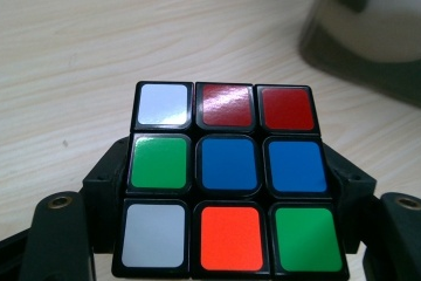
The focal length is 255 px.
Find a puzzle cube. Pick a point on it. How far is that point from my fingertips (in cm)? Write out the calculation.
Where the fingertips would meet: pixel (216, 157), depth ≈ 11.4 cm
Puzzle cube: pixel (228, 178), depth ≈ 7.4 cm
Forward = object depth - fingertip depth = 7.4 - 11.4 = -4.0 cm
Right of the fingertips ≈ 0.0 cm
Down from the fingertips ≈ 0.4 cm
Straight-line distance = √(forward² + right² + down²) = √((-4.0)² + 0.0² + 0.4²) = 4.0 cm
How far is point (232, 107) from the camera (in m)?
0.09
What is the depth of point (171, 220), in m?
0.07
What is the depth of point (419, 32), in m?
0.17
